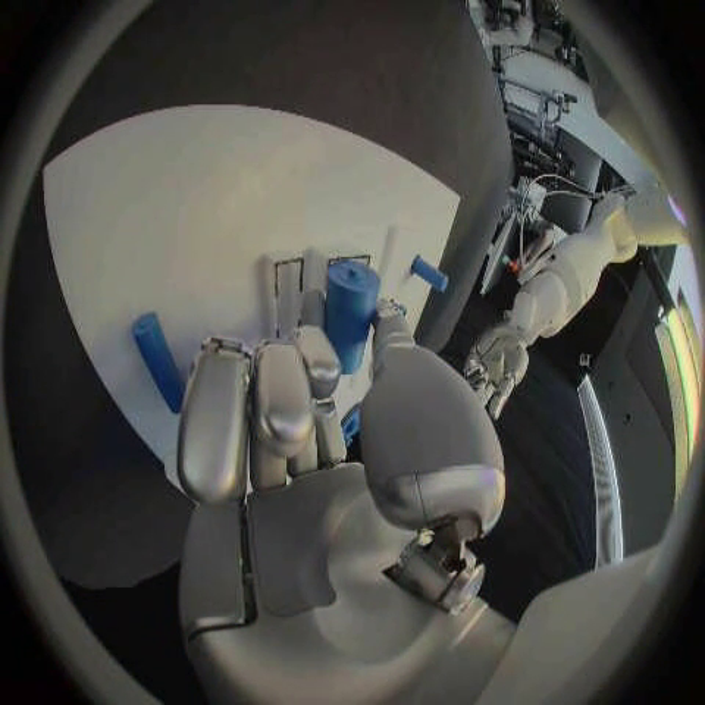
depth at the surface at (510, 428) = 99 cm
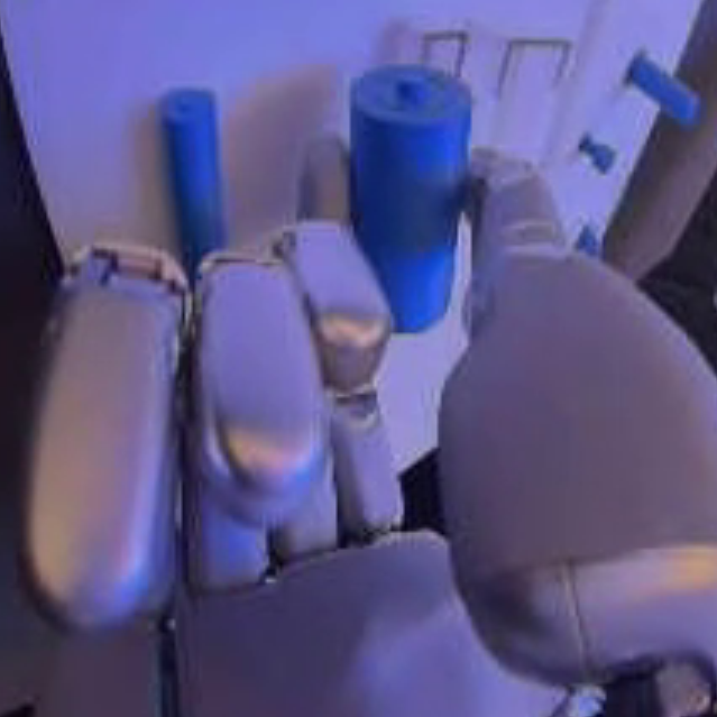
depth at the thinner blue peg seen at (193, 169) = 11 cm
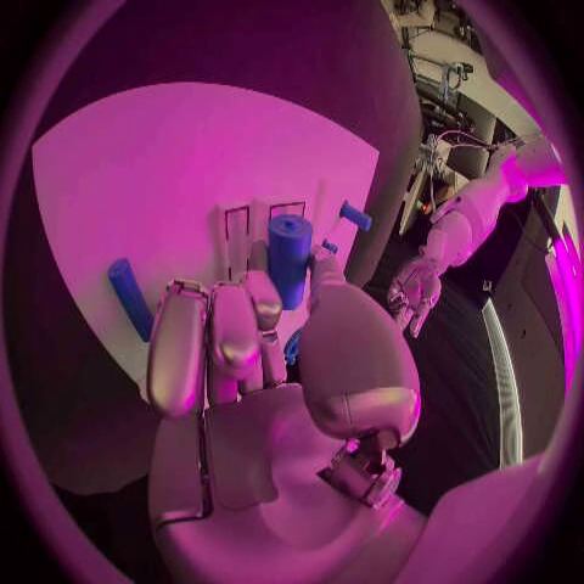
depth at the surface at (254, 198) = 12 cm
